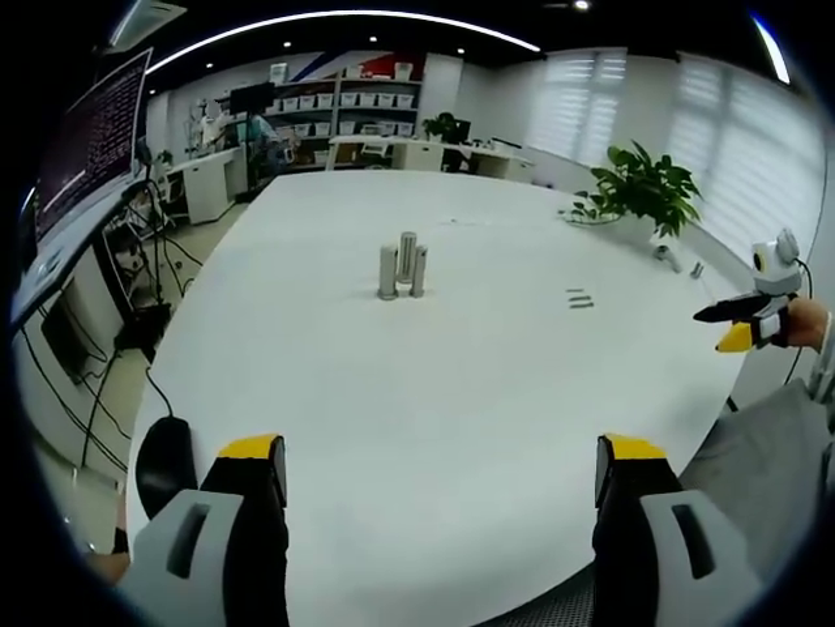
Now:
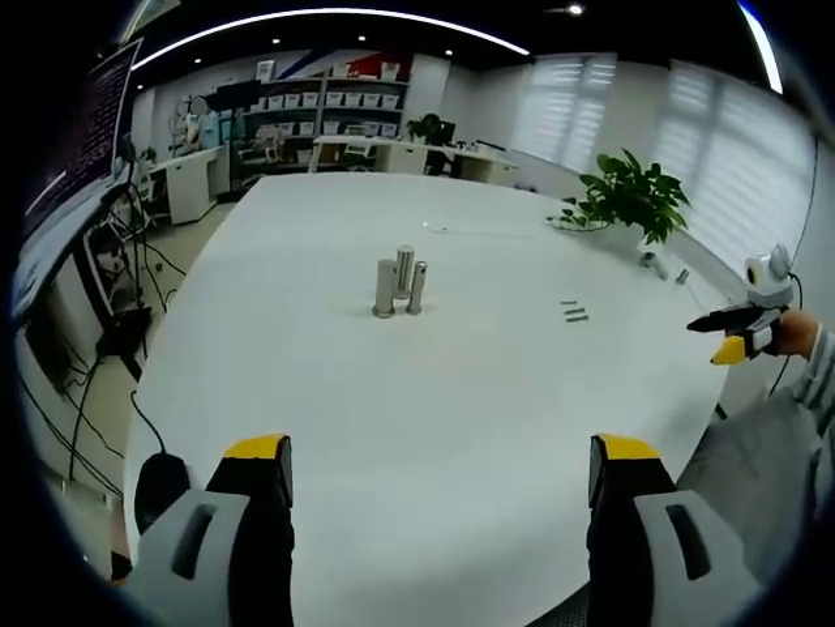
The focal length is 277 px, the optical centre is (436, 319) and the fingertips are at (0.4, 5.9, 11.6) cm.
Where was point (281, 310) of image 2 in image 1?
[289, 294]
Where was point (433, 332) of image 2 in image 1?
[436, 316]
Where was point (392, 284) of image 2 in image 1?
[394, 267]
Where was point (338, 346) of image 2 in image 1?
[341, 326]
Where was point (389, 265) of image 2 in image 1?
[391, 251]
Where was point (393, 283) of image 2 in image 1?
[395, 267]
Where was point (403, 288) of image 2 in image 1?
[407, 272]
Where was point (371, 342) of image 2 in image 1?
[373, 326]
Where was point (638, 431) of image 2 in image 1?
[644, 425]
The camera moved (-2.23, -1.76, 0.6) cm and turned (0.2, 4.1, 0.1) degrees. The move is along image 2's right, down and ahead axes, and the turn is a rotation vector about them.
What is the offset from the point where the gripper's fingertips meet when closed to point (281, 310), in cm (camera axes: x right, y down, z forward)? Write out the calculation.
In image 1: (289, 294)
Lens distortion: large, but it has little effect on this depth
With the camera's turn undone = (289, 294) rotated by (-0.2, -4.1, -0.1) degrees = (263, 294)
Parallax in x = 263 - 281 = -18 px
Pixels from centre = 263 - 436 = -173 px
Depth = (focal length * move right - pixels from centre * move ahead) / parallax = (277 * (-2.23) - (-173) * 0.6) / (-18) = (-617.71 - (-103.8)) / (-18) = -513.91 / (-18) = 28.6 cm
Right of the camera ~ -18.1 cm
Down from the camera ~ -1.0 cm
Offset = (right, down, depth) - fingertips = (-18.1, -1.0, 28.6) - (0.4, 5.9, 11.6) = (-18.5, -6.9, 17.0) cm
Between the fingers? no
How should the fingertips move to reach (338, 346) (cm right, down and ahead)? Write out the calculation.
In image 1: (341, 326)
Lens distortion: small
With the camera's turn undone = (341, 326) rotated by (-0.2, -4.1, -0.1) degrees = (318, 327)
Parallax in x = 318 - 338 = -20 px
Pixels from centre = 318 - 436 = -118 px
Depth = (focal length * move right - pixels from centre * move ahead) / parallax = (277 * (-2.23) - (-118) * 0.6) / (-20) = (-617.71 - (-70.8)) / (-20) = -546.91 / (-20) = 27.3 cm
Right of the camera ~ -10.2 cm
Down from the camera ~ 2.9 cm
Offset = (right, down, depth) - fingertips = (-10.2, 2.9, 27.3) - (0.4, 5.9, 11.6) = (-10.6, -3.0, 15.7) cm
Between the fingers? no
